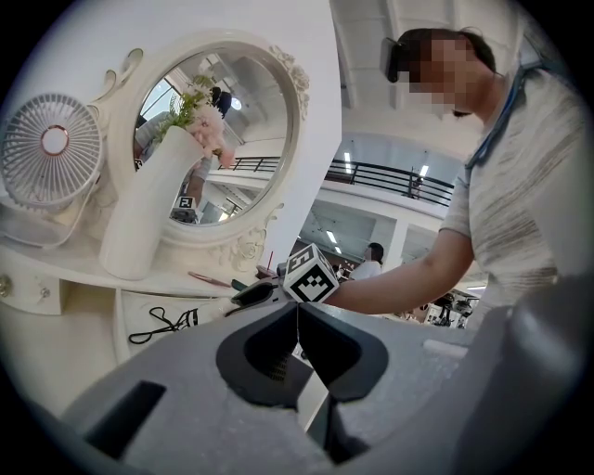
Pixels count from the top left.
<question>How far from the spot at column 415, row 288 is the spot at column 248, row 243?
A) 277 mm
B) 466 mm
C) 785 mm</question>
<answer>B) 466 mm</answer>
<question>Of the spot at column 248, row 243 and the spot at column 324, row 159, which one is farther from the camera?
A) the spot at column 324, row 159
B) the spot at column 248, row 243</question>
<answer>A) the spot at column 324, row 159</answer>
<question>What's the depth of the spot at column 415, row 288 in this frame?
A) 197 mm
B) 402 mm
C) 820 mm</question>
<answer>A) 197 mm</answer>
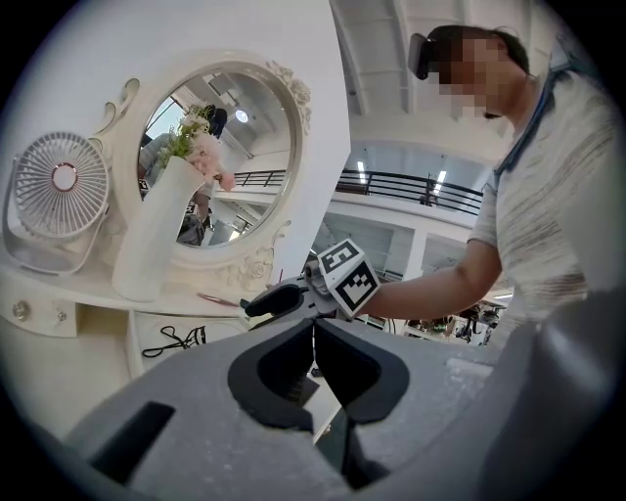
<question>How far from the spot at column 434, row 137 is the spot at column 378, row 134?
A) 1557 mm
B) 921 mm
C) 4450 mm
D) 2633 mm</question>
<answer>A) 1557 mm</answer>
<question>Of the spot at column 350, row 285 and the spot at column 434, row 137, which one is farther from the camera?
A) the spot at column 350, row 285
B) the spot at column 434, row 137</question>
<answer>B) the spot at column 434, row 137</answer>
<question>What's the depth of the spot at column 378, row 134 in this frame?
A) 5903 mm
B) 3320 mm
C) 10494 mm
D) 1868 mm</question>
<answer>B) 3320 mm</answer>
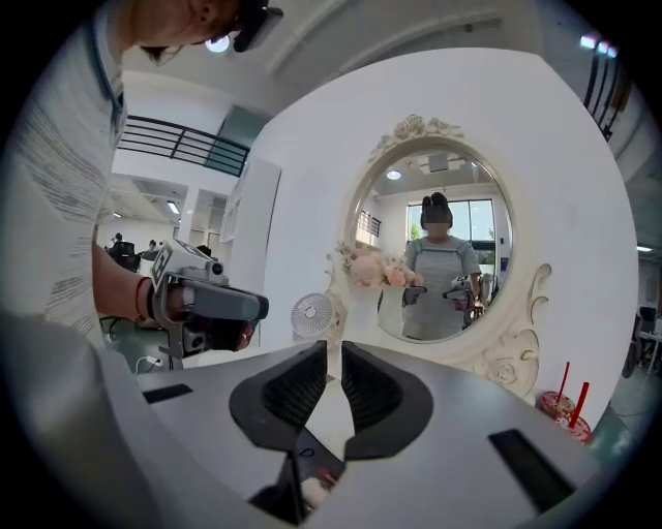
<question>How far from the spot at column 259, row 341 is the spot at column 428, row 231?
A) 2013 mm
B) 1351 mm
C) 3001 mm</question>
<answer>B) 1351 mm</answer>
<question>Of the spot at column 293, row 155 and the spot at column 228, row 144, which one is farther from the camera?
A) the spot at column 293, row 155
B) the spot at column 228, row 144</question>
<answer>B) the spot at column 228, row 144</answer>
<question>What's the depth of the spot at column 204, row 247 in this frame?
A) 3997 mm
B) 2182 mm
C) 7324 mm
D) 13418 mm</question>
<answer>B) 2182 mm</answer>
